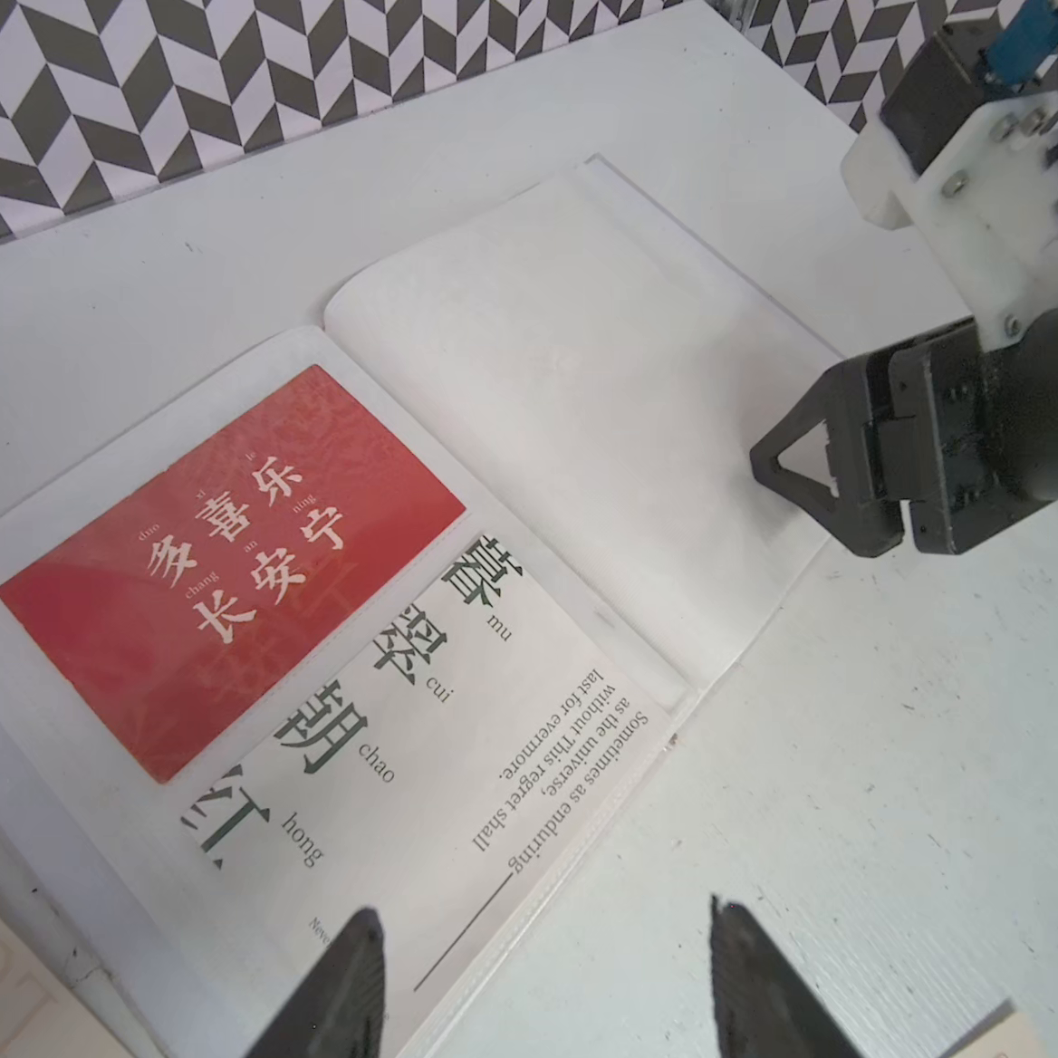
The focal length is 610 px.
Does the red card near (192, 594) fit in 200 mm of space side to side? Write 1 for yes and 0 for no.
1

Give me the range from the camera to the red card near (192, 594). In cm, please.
24.5 cm

